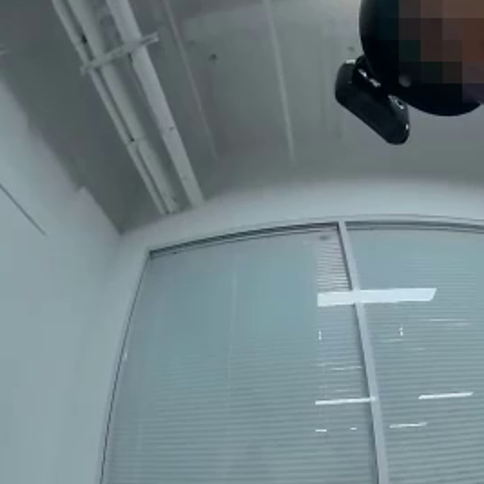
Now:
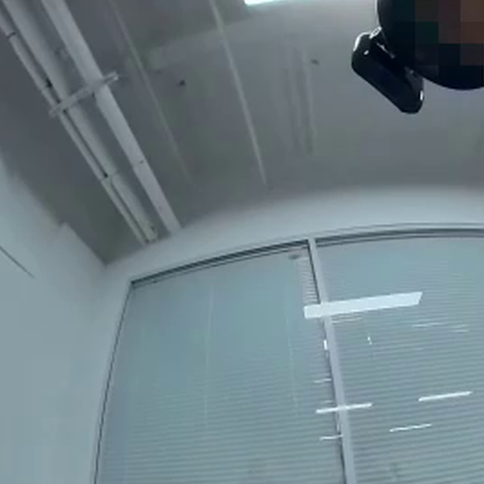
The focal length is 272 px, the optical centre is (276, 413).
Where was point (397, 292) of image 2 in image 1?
[427, 283]
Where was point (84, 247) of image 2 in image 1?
[100, 214]
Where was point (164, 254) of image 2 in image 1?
[184, 226]
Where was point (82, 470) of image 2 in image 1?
[88, 447]
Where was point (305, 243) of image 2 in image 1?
[334, 226]
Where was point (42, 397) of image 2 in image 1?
[48, 367]
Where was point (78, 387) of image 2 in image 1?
[87, 358]
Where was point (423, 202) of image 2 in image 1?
[450, 198]
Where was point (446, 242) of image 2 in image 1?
[473, 239]
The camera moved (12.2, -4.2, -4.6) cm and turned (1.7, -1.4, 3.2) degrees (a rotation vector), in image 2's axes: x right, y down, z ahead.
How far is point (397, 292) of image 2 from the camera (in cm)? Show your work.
Same point in image 1: (427, 283)
Lens distortion: too large to triangulate
Estimated depth ≈ 109.6 cm
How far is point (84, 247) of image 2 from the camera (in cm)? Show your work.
Same point in image 1: (100, 214)
Lens distortion: too large to triangulate
Estimated depth ≈ 129.9 cm
